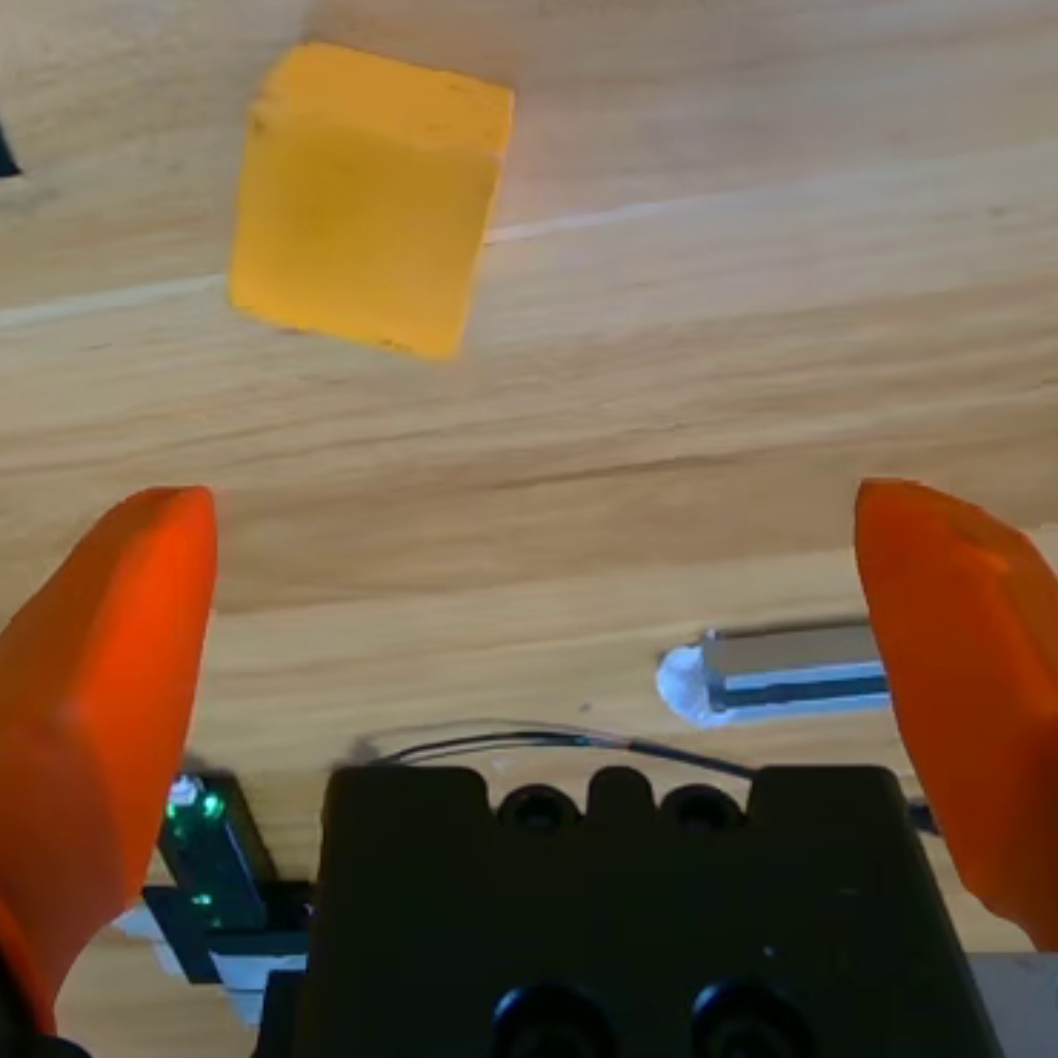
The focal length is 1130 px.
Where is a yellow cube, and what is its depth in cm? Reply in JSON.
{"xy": [364, 193], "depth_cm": 17.7}
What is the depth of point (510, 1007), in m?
0.067
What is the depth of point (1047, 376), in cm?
23.4
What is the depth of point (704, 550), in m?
0.265
